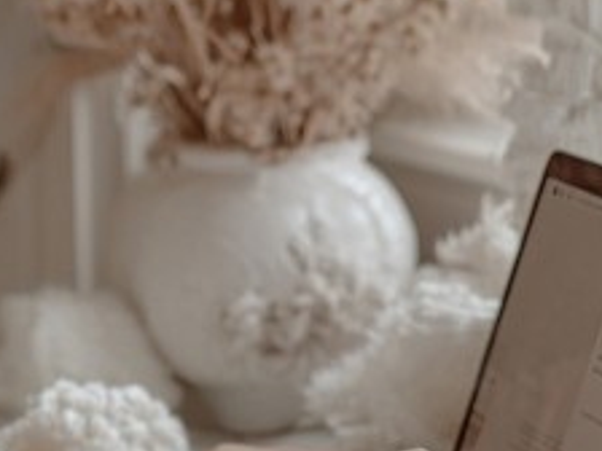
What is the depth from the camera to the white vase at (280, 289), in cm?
155.9
